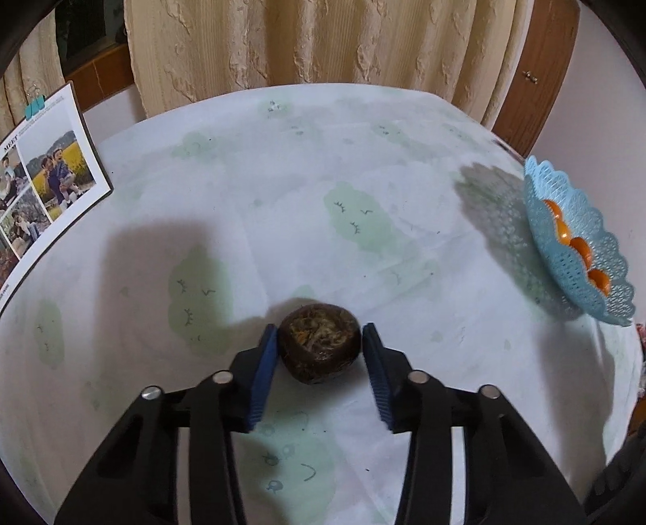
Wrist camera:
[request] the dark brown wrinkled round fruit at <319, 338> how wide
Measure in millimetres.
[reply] 39
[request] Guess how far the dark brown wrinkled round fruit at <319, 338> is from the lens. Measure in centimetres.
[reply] 10.7
